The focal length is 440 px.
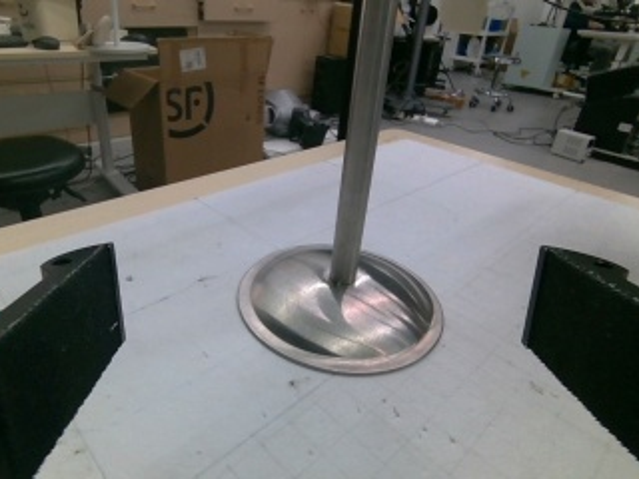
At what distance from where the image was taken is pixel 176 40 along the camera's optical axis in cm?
152.3

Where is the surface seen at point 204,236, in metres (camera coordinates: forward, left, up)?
(0.392, 0.106, 0.003)

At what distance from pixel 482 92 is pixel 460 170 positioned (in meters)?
4.209

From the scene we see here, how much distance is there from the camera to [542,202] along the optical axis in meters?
0.539

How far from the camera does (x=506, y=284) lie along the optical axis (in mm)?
373

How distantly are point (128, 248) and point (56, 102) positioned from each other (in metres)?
1.731

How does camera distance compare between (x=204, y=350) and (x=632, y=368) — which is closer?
(x=632, y=368)

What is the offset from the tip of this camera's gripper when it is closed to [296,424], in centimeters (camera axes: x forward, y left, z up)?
(11.8, 1.2, -9.2)

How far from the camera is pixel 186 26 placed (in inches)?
101.25

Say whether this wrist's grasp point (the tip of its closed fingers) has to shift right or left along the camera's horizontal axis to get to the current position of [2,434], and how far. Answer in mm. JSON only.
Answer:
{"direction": "left", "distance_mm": 42}

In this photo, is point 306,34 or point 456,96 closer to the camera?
point 306,34

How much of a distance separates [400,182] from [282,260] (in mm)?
249

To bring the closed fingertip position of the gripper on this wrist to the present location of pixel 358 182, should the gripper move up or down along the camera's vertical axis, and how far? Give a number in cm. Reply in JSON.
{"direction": "up", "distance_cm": 4.4}

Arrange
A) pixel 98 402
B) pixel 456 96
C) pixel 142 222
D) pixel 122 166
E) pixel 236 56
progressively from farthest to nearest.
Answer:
pixel 456 96 > pixel 122 166 > pixel 236 56 > pixel 142 222 > pixel 98 402

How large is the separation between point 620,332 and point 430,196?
462mm

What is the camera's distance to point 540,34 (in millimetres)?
4262

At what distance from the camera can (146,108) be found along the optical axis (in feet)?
5.433

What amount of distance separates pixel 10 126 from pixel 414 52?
3.022 meters

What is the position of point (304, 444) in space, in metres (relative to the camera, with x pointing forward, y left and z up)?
(0.222, 0.008, -0.105)

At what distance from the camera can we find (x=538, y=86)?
4.432 metres

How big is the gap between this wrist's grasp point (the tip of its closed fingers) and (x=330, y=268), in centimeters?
22.0

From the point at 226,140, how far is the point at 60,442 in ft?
5.831

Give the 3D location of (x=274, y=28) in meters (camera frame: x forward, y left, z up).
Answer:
(3.044, 0.324, 1.492)

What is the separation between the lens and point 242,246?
15.05 inches

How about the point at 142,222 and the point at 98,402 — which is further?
the point at 142,222

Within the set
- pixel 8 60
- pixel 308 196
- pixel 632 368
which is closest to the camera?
pixel 632 368

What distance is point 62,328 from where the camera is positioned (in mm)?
70
